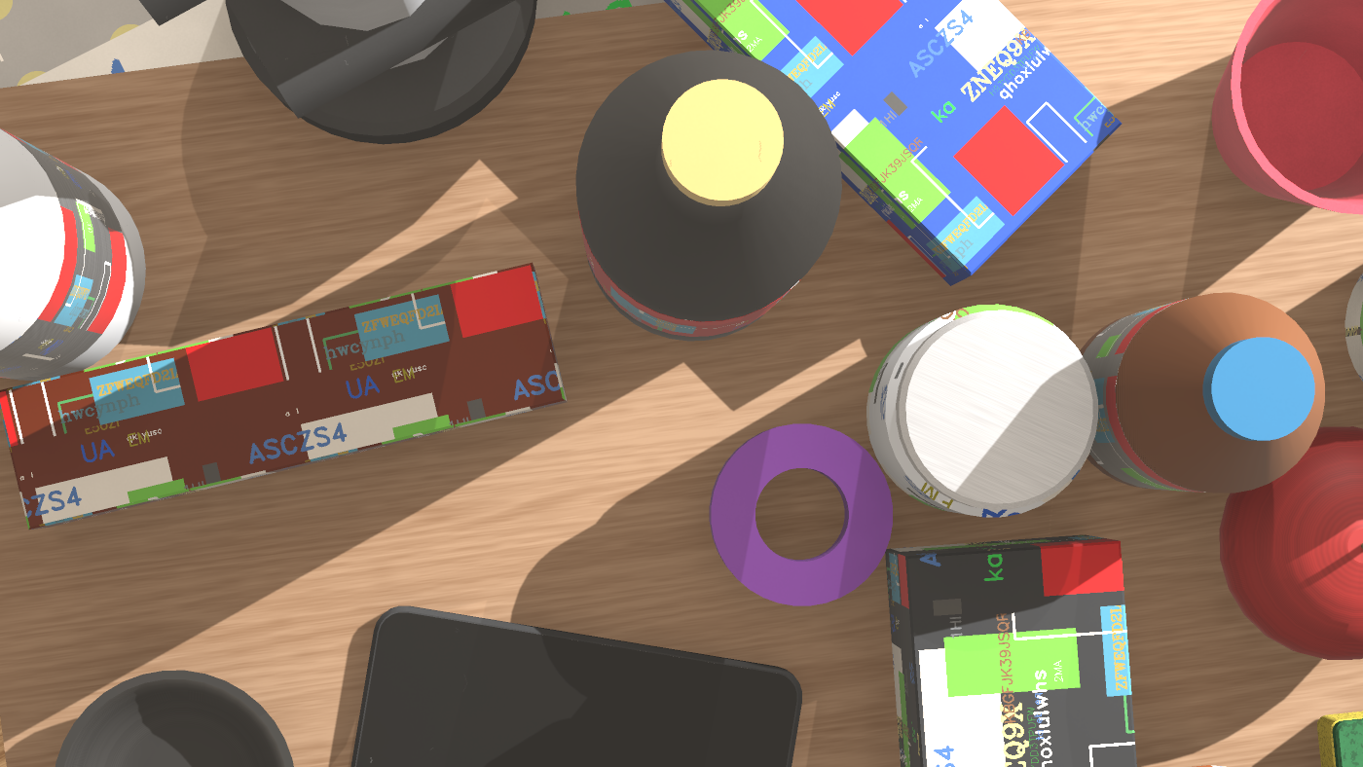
Tell me the distance from the viewpoint to the jar @ (983, 412). roughly 36.7 inches
Checking: how far is the bottle @ (1204, 395) from my camera right now? roughly 34.1 inches
From where this photo was taken, how far away is the box @ (281, 396)? roughly 39.0 inches
Check which of point (457, 433) and point (752, 61) is farther from the camera. point (457, 433)
Give the depth of point (1279, 631) relative to the camera. roughly 38.7 inches
Please report the distance between the lens and point (1218, 98). roughly 39.5 inches
What distance is point (1218, 279) from the camera at? roughly 40.7 inches
